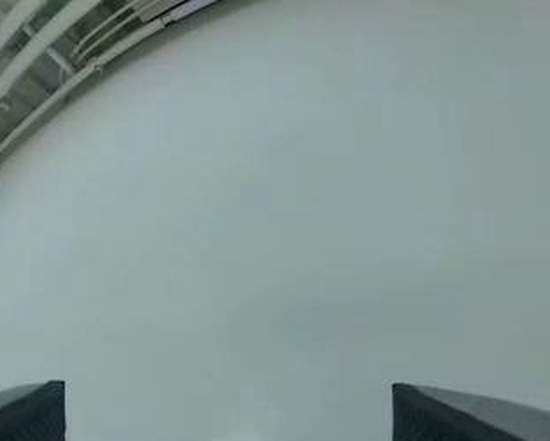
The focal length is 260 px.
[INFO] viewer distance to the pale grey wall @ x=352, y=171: 42.7 centimetres
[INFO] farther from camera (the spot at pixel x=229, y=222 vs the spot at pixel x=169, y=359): The spot at pixel x=229, y=222
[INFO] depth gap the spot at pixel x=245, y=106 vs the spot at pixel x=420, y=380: 31.3 centimetres
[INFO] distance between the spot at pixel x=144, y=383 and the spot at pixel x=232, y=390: 15.4 centimetres
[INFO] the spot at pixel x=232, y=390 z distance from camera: 30.6 centimetres
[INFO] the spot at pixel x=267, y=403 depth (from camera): 29.0 centimetres
